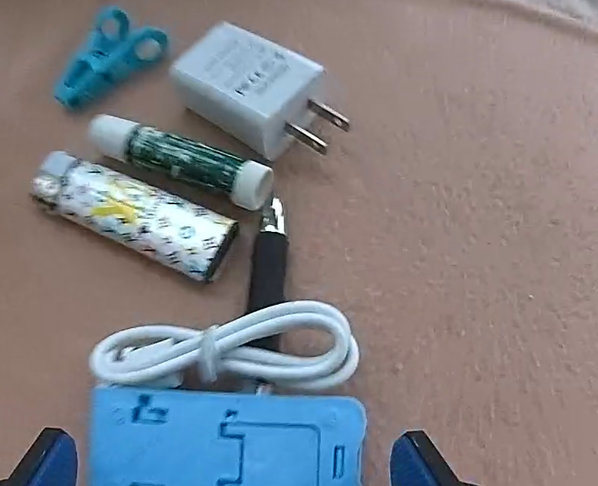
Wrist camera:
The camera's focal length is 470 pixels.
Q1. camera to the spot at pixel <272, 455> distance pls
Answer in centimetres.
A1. around 11.6 cm

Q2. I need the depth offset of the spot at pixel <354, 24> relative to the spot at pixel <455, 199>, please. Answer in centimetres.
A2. around 3.4 cm

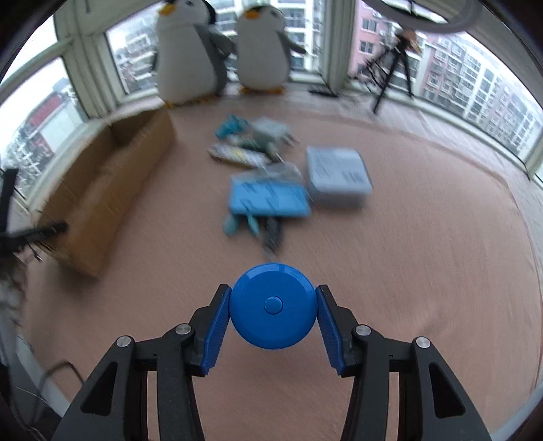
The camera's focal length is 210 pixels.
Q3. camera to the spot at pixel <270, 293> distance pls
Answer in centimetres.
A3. around 11.1 cm

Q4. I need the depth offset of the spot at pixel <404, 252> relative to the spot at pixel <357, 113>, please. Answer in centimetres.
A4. around -14.7 cm

